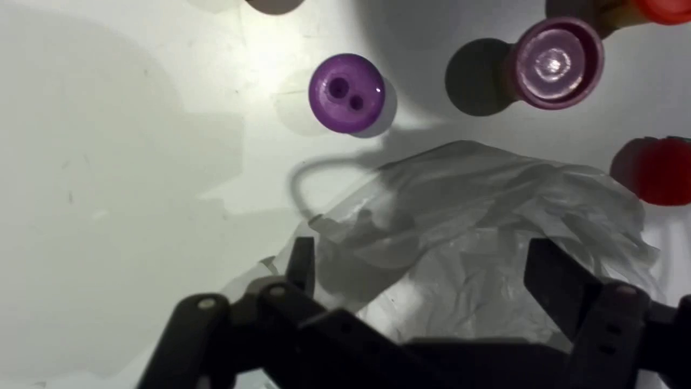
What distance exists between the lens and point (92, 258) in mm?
317

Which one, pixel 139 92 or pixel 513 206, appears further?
pixel 139 92

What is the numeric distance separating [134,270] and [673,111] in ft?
1.38

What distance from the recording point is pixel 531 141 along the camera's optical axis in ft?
0.95

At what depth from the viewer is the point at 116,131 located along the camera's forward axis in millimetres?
294

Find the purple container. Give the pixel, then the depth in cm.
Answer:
[346,93], 22.7 cm

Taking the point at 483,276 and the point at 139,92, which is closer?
the point at 139,92

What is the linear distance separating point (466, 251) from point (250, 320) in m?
0.23

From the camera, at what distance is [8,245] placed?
0.32 meters

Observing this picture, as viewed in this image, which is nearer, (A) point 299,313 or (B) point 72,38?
(A) point 299,313

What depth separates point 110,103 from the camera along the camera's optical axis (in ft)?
0.95

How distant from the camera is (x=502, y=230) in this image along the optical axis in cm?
29.9

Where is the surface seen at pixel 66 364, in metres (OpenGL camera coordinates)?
(-0.242, -0.144, -0.341)

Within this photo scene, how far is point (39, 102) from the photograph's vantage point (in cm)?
29.0

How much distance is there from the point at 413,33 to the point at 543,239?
18.0cm

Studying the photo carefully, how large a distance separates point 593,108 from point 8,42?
1.368 feet

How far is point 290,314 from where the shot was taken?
0.10 meters

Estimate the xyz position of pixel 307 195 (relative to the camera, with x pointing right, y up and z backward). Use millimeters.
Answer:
(-30, 1, -301)
